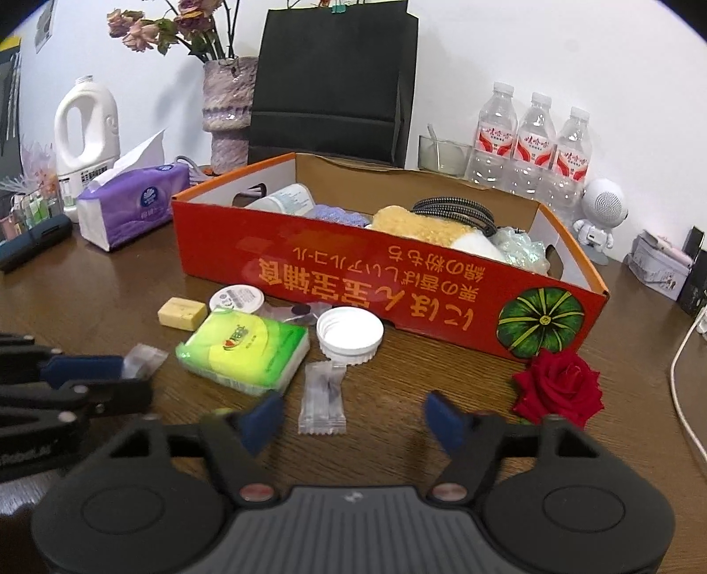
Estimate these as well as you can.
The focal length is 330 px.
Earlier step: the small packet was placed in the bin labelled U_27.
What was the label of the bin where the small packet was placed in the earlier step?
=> The small packet was placed in the bin labelled U_27.
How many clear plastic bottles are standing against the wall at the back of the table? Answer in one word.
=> Three
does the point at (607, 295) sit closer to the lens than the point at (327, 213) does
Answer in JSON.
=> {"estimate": true}
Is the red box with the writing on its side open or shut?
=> The red box is open at the top, with several things inside it.
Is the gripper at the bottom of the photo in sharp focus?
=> No, the gripper at the bottom of the photo looks blurry.
